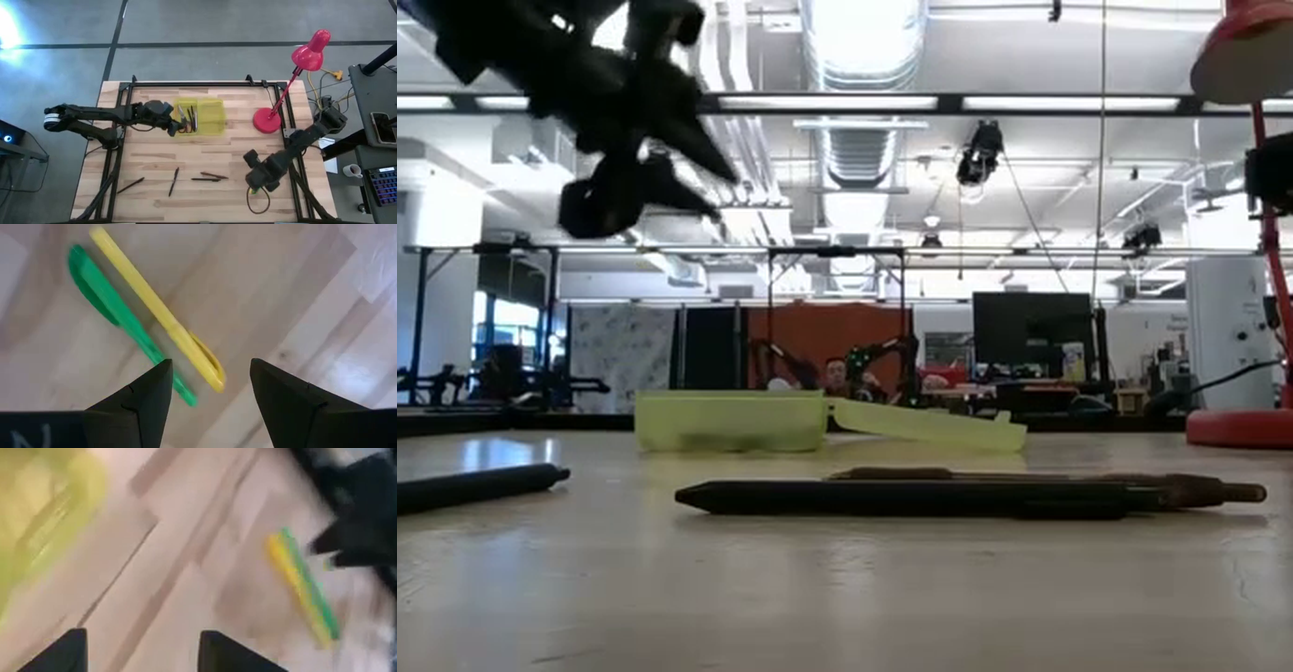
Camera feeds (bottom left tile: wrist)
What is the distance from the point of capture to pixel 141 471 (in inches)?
15.50

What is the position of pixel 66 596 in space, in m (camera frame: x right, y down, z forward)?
(-0.089, 0.025, 0.295)

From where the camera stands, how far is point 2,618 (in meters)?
0.254

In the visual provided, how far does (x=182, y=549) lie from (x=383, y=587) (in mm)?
392

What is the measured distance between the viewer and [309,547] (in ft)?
1.882

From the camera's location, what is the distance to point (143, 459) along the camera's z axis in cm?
40.0

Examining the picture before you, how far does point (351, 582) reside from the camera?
62.1cm

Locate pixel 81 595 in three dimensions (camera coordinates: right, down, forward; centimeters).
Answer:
(-8.1, 2.5, 30.5)

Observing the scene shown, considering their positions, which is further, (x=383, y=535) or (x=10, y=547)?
(x=383, y=535)

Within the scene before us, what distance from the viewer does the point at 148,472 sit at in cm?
40.1

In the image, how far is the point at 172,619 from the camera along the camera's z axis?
1.197ft

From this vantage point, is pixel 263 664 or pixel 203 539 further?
pixel 203 539

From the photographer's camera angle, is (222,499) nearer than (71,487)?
No

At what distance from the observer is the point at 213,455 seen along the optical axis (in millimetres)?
487

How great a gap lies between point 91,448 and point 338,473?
37.7 cm

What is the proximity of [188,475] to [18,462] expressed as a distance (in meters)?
0.193

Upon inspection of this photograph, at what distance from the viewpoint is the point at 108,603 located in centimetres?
32.1

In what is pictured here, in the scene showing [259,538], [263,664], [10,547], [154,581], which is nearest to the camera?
[263,664]

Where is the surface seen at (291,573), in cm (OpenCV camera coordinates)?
(9.7, 1.5, 52.5)

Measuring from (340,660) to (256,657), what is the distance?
1.556 ft

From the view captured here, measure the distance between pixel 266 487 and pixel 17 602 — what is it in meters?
0.355

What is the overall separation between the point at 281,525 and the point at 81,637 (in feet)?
1.524

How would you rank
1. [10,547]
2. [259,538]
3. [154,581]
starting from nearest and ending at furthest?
[10,547] → [154,581] → [259,538]
